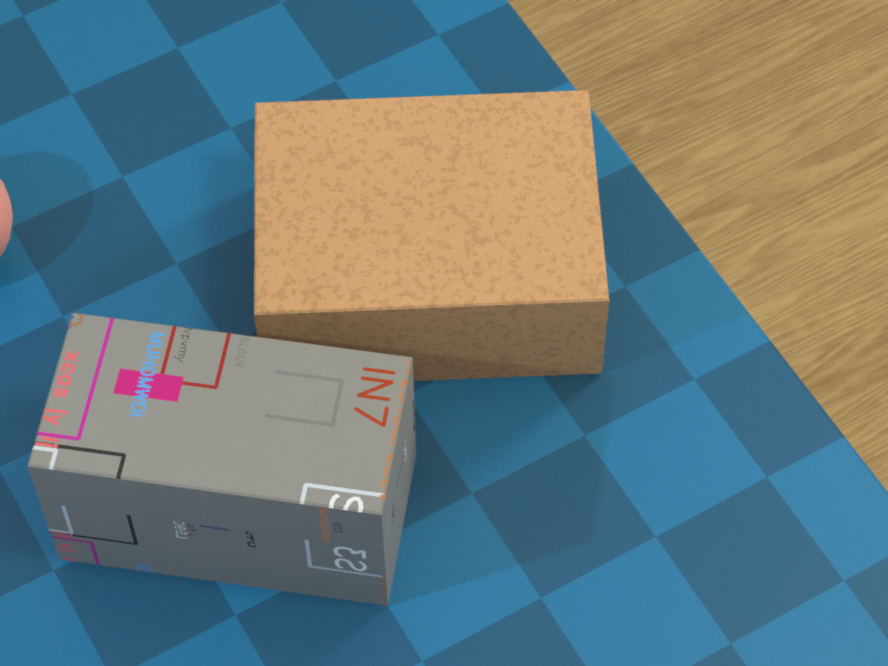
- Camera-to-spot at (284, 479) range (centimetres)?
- 77.4 cm.
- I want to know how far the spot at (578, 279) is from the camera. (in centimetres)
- 84.1 cm.
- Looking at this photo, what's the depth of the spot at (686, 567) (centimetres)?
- 83.7 cm.
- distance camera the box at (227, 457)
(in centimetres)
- 77.9 cm.
